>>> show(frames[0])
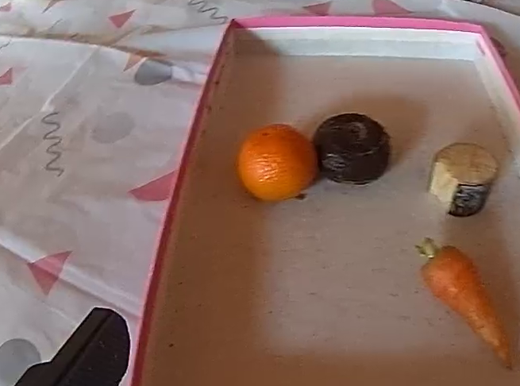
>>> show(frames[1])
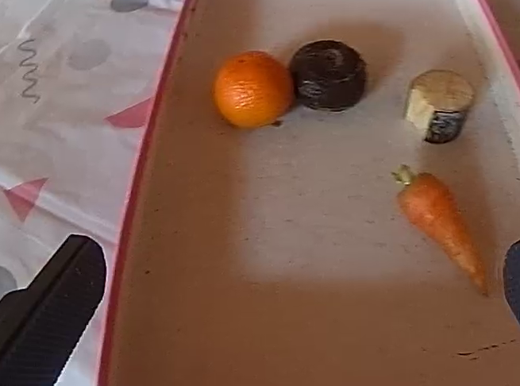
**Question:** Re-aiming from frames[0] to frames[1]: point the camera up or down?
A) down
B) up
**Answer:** A

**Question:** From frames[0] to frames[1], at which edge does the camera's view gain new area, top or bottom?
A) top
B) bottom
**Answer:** B

